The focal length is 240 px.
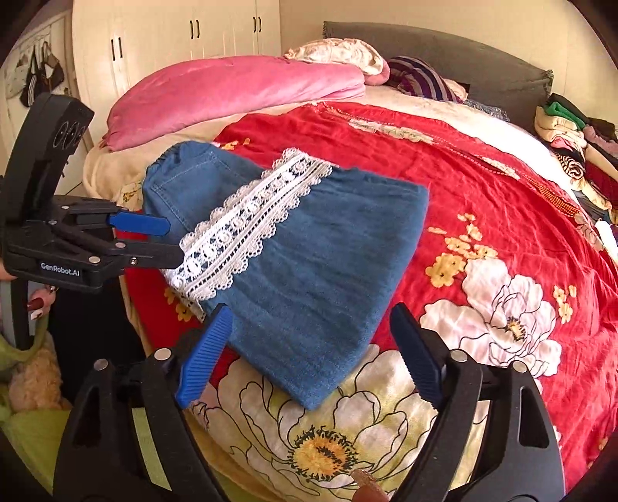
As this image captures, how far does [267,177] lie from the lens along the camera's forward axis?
0.242 metres

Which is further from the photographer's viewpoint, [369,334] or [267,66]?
[267,66]

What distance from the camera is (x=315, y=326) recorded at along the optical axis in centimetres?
15.8

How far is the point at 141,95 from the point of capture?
1.795ft

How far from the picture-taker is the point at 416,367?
0.078 m

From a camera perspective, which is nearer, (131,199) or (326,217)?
(326,217)

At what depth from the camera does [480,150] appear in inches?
17.74

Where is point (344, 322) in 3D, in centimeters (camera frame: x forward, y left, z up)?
(15.5, -2.4, -5.2)

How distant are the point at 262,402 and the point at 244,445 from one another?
4.0 cm

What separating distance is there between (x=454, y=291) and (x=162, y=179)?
0.340m

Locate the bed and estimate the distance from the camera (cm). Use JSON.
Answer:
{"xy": [502, 201], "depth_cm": 28.8}

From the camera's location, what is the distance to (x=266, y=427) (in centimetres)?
12.2

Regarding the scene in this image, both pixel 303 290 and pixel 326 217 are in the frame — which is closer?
pixel 303 290

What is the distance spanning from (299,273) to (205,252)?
8.3 centimetres

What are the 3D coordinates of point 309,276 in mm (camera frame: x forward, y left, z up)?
(183, 0, -24)

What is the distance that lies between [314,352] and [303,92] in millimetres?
863

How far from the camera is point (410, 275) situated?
0.188 meters

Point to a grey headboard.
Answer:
(444, 50)

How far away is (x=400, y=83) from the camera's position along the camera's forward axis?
3.985 feet
